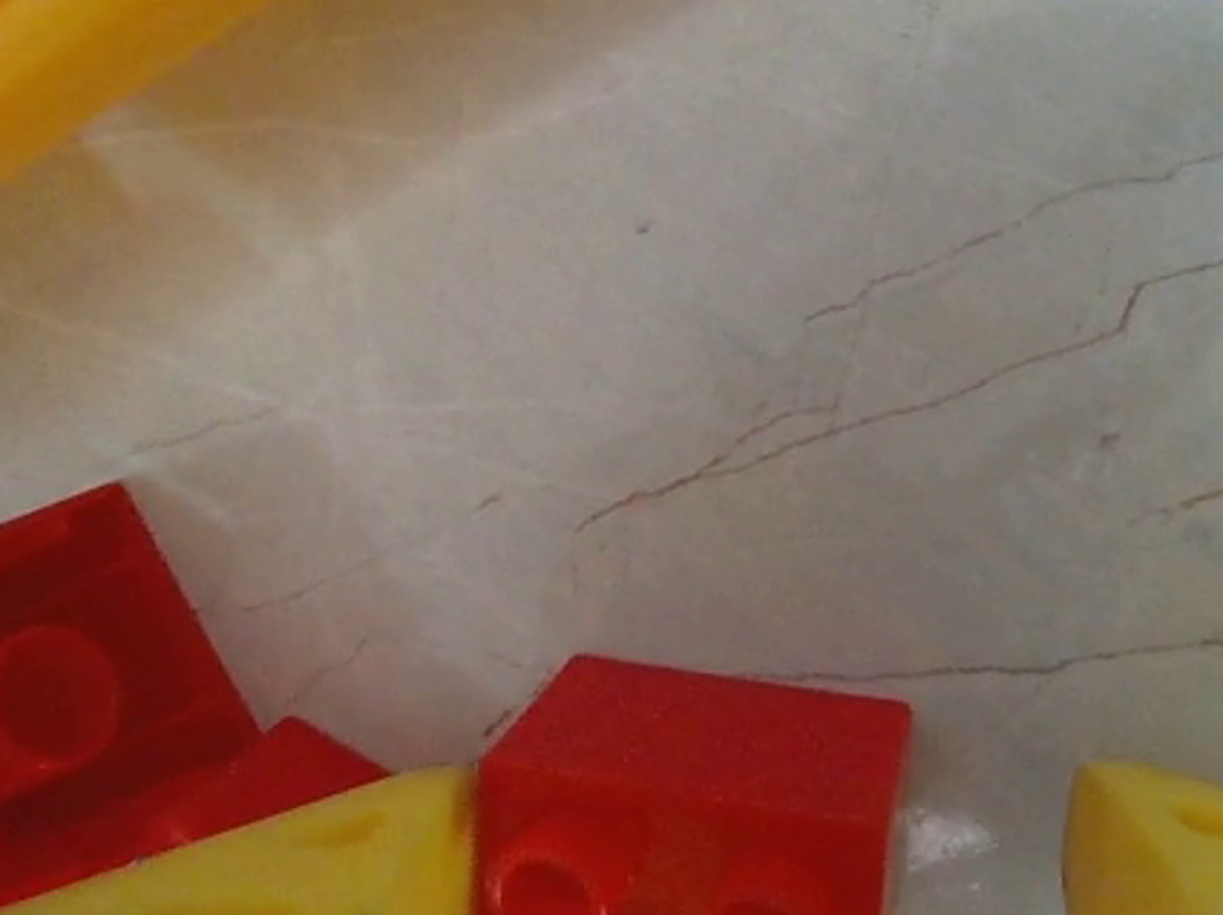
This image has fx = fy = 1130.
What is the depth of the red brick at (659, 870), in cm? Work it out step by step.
True span: about 3.2 cm
Edge pixels: (476, 870), (890, 870)
Span in the image = 890 - 476 = 414 px
Distance = focal length * true span / span in the image = 1130 * 3.2 / 414 = 8.7 cm
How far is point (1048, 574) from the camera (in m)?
0.093
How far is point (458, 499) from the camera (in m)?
0.104
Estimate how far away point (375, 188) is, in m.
0.099
